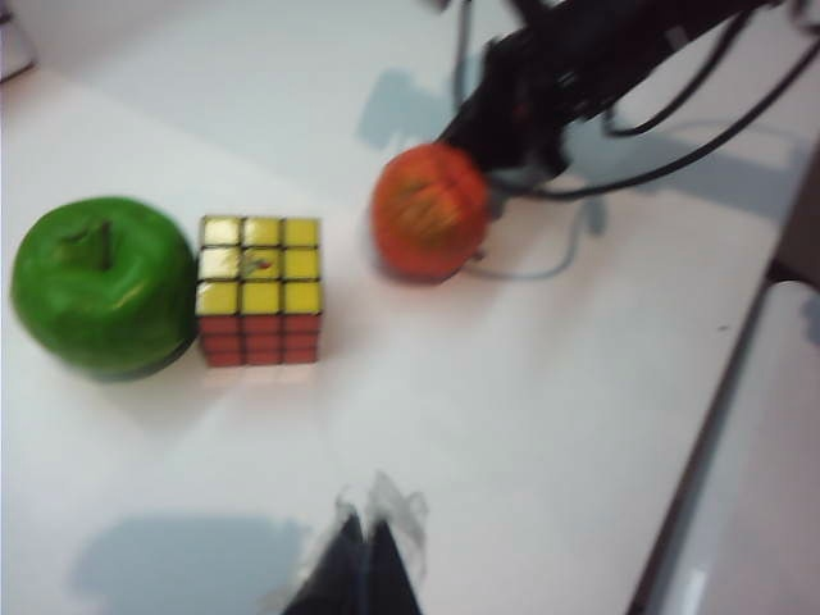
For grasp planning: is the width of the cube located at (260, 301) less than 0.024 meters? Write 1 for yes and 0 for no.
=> 0
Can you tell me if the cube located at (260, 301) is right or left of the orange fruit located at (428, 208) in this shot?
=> Left.
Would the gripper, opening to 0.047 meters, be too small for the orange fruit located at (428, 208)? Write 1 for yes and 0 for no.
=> 1
